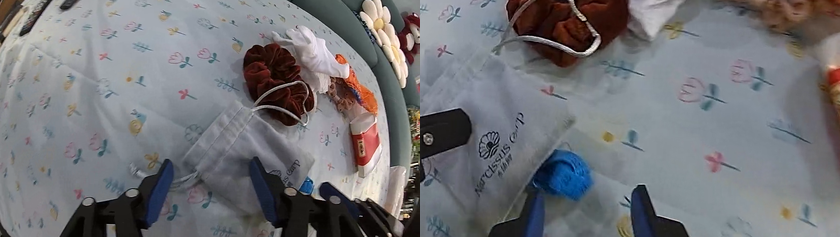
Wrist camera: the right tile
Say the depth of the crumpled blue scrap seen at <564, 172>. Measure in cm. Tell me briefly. In this image, the depth of the crumpled blue scrap seen at <564, 172> is roughly 13.4cm.
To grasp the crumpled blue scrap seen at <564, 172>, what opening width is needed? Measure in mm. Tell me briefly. For the crumpled blue scrap seen at <564, 172>, the width is 23mm.
